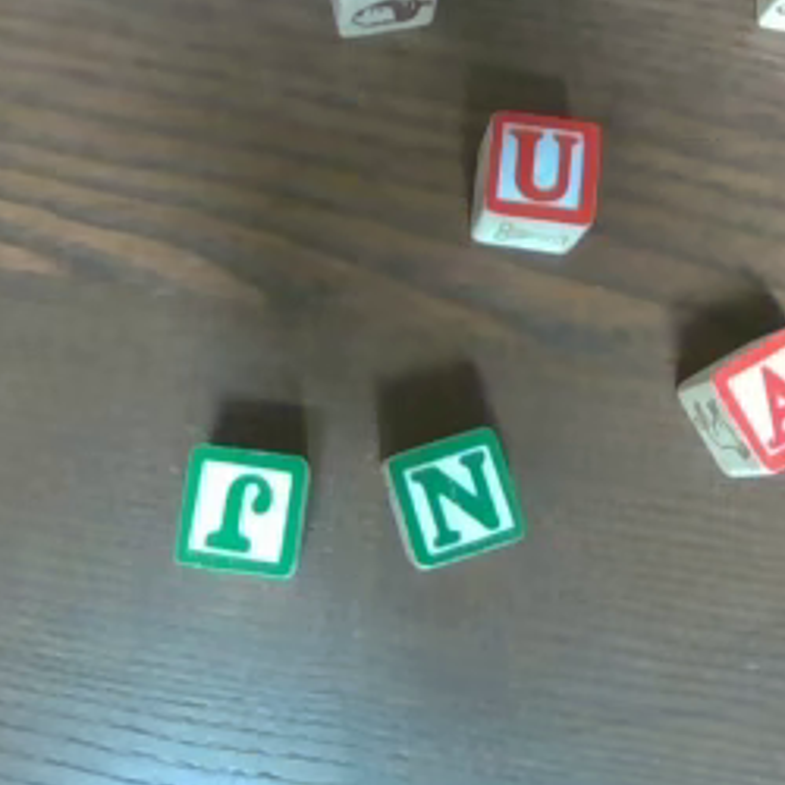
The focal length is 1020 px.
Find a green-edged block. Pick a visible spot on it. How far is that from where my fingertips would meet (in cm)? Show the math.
Where the fingertips would meet: pixel (354, 623), depth ≈ 9.5 cm
Green-edged block: pixel (453, 491), depth ≈ 25.7 cm
Forward = object depth − fingertip depth = 25.7 − 9.5 = 16.2 cm
Right of the fingertips ≈ 2.3 cm
Down from the fingertips ≈ 2.4 cm
Total distance = √(forward² + right² + down²) = √(16.2² + 2.3² + 2.4²) = 16.5 cm
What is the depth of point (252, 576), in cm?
28.1
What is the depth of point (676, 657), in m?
0.278
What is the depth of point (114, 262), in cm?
30.1
